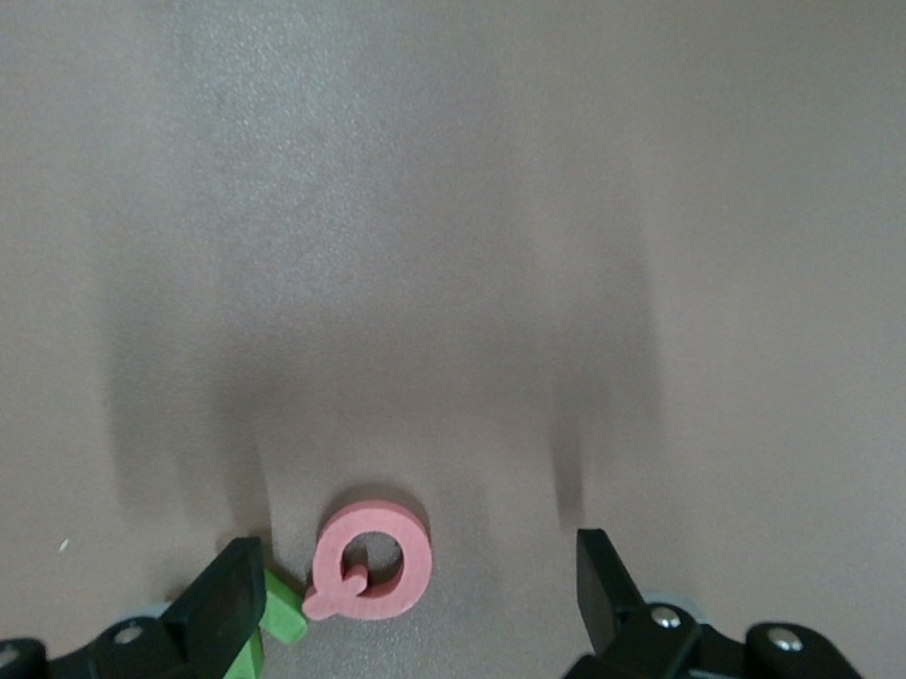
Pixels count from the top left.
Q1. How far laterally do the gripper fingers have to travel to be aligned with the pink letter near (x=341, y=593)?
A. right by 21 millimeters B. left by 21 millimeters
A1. B.

